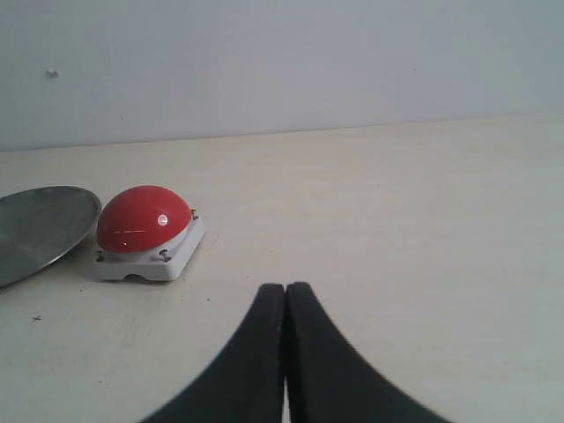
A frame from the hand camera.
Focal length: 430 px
Compute the depth of the button at <143, 219> in camera coordinates. In inches, please. Tell me briefly.
Around 15.8in.
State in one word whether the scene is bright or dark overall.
Bright
Roughly how much farther back than point <391, 389> is point <515, 277> in inches? Tell me briefly.
Roughly 11.9in.
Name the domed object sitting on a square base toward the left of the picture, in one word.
Button
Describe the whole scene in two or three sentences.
A pale, mostly empty tabletop stretches back to a plain light wall. On the left, a red domed button on a white square base sits beside a grey, round-edged object that is cut off by the frame. The dark tip of what looks like a gripper points up from the bottom edge.
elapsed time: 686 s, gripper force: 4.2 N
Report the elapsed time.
686 s
does the camera sit more than 20in from point <485, 337>
True or false?
false
